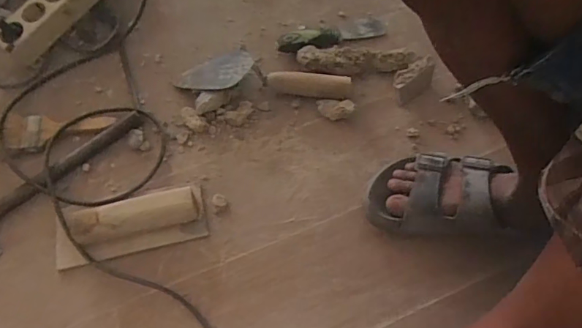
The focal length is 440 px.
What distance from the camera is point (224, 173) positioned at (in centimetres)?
62.3

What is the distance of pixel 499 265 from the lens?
52.9cm

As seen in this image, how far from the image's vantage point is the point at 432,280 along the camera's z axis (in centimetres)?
54.3

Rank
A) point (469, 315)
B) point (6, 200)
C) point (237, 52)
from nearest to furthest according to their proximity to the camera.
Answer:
point (469, 315), point (6, 200), point (237, 52)

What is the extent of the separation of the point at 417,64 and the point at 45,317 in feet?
1.98

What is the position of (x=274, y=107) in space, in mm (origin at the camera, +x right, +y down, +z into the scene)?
(-25, -86, 670)

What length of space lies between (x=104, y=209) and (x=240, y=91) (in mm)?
247

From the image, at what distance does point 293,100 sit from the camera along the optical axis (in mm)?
671

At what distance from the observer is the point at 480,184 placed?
0.53m

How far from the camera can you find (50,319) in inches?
20.77

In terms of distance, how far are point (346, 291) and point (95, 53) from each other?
1.765ft

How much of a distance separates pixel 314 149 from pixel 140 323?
31.7cm

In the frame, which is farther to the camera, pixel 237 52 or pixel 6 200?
pixel 237 52

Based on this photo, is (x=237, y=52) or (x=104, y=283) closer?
(x=104, y=283)

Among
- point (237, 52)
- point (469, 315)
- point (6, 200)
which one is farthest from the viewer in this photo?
point (237, 52)

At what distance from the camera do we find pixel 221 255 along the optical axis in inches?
22.25

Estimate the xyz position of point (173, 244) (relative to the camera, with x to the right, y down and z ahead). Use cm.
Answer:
(-15.1, 10.4, 56.9)

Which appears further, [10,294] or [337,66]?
[337,66]

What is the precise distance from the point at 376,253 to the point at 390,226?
0.04m

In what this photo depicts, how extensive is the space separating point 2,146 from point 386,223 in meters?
0.54

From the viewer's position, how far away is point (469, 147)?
64.2cm

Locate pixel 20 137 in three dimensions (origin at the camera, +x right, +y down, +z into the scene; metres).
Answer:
(-0.390, -0.038, 0.638)

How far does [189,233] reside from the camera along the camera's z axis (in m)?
0.57
